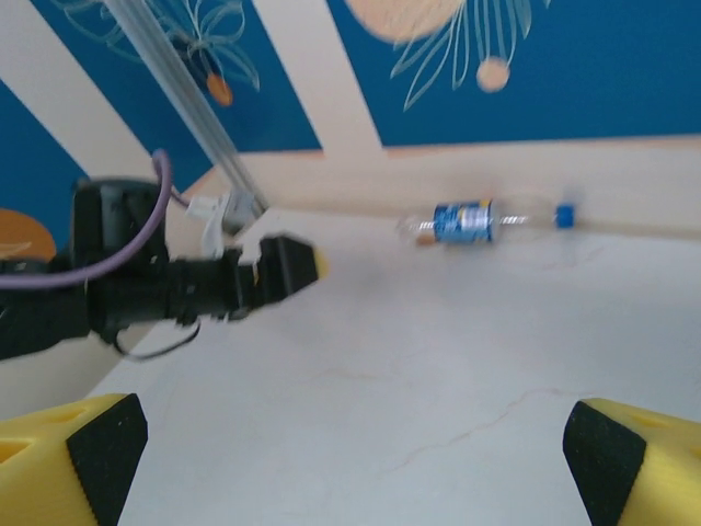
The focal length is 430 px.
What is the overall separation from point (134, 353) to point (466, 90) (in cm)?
66.3

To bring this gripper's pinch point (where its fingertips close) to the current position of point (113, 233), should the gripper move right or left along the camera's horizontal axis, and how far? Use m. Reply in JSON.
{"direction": "left", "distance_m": 0.183}

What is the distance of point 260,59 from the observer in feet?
2.154

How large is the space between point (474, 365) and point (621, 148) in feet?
0.913

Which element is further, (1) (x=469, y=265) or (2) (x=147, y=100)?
(2) (x=147, y=100)

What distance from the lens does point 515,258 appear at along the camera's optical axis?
0.554m

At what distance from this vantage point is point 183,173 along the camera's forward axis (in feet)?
2.756

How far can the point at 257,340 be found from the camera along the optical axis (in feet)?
2.093

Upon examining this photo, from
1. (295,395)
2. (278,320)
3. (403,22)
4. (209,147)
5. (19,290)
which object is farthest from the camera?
(209,147)

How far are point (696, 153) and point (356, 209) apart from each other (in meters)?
0.488

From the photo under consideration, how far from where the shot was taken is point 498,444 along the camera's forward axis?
0.397 m

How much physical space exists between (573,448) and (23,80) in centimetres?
81.8

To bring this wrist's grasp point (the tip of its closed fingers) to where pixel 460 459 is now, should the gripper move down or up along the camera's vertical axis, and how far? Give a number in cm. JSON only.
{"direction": "down", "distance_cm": 15.0}

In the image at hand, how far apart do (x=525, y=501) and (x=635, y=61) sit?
0.402m

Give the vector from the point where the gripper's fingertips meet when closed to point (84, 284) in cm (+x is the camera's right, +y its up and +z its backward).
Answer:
(-20.1, 1.8, -22.9)

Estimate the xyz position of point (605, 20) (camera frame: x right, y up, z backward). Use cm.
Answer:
(22.9, 21.7, -38.1)

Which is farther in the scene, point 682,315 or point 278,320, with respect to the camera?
point 278,320

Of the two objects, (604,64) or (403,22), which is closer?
(604,64)

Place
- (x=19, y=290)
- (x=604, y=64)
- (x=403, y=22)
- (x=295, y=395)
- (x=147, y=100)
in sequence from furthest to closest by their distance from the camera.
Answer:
(x=147, y=100), (x=295, y=395), (x=403, y=22), (x=604, y=64), (x=19, y=290)

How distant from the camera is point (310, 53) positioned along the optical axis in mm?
592

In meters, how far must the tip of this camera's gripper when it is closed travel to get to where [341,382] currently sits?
0.440

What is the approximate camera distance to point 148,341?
748mm

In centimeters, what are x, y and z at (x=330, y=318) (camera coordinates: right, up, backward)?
(-2.6, -7.8, -61.0)

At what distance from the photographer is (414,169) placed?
0.640 m

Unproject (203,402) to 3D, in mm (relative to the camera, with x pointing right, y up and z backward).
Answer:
(-199, -191, -587)

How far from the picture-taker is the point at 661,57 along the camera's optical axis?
0.378 m

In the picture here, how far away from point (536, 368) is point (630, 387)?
8.1 cm
